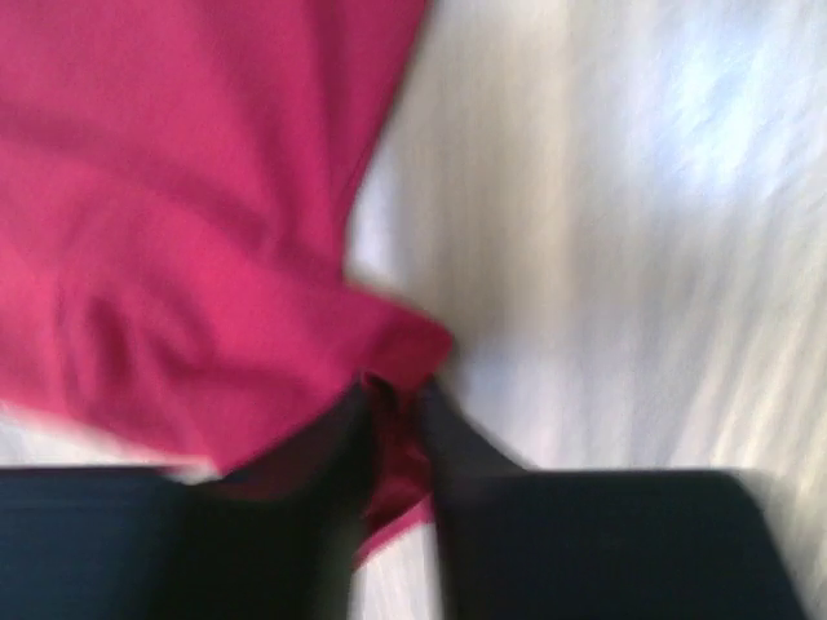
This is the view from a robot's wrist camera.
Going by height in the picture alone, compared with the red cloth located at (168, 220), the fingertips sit lower.
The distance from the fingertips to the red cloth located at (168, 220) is 79 millimetres.
